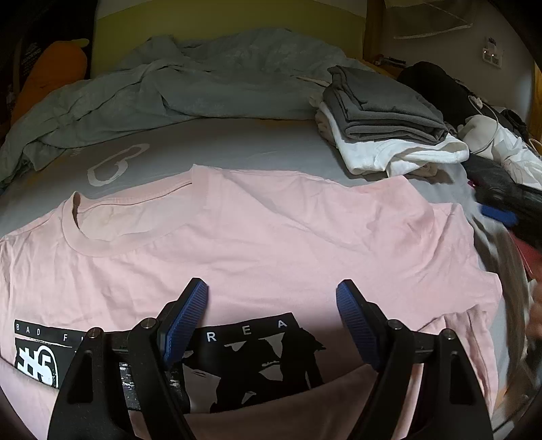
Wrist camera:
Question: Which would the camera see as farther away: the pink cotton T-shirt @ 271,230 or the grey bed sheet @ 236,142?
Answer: The grey bed sheet.

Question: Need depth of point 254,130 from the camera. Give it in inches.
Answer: ~13.3 inches.

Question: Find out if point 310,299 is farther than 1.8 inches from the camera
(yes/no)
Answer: Yes.

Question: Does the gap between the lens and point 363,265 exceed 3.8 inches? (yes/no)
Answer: Yes.

